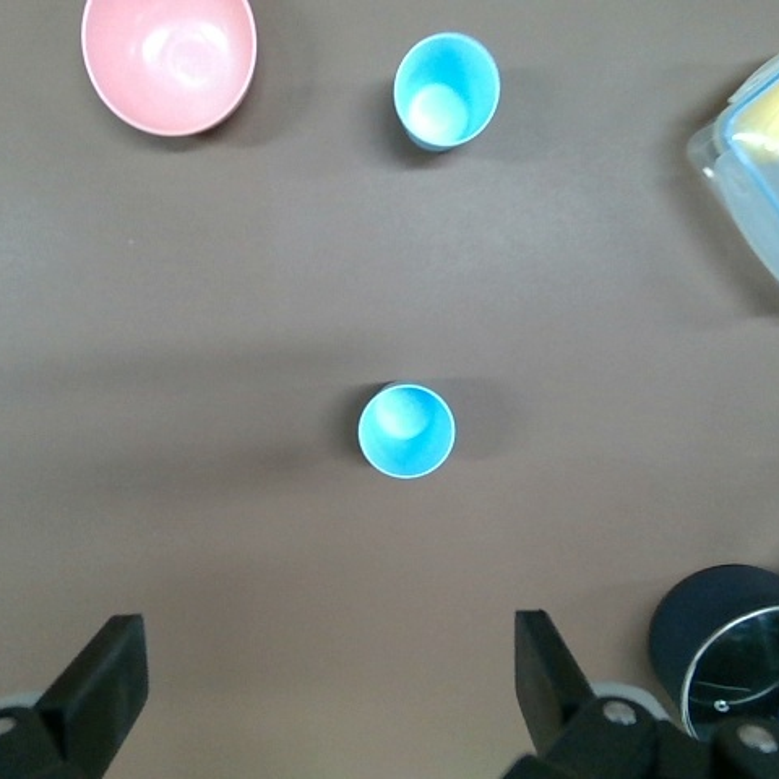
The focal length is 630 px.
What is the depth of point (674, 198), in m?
0.538
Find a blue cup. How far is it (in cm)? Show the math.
Location: (408, 429)
Edges: (359, 430), (455, 430)
Apparent size = 455 - 359 = 96 px
True size ~ 8.3 cm
Depth = focal length * true size / apparent size = 630 * 8.3 / 96 = 54.5 cm
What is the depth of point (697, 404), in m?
0.573
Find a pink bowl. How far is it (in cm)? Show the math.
Location: (169, 64)
Edges: (86, 68), (253, 68)
Apparent size = 253 - 86 = 167 px
True size ~ 12.8 cm
Depth = focal length * true size / apparent size = 630 * 12.8 / 167 = 48.3 cm
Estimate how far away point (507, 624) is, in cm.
61.9
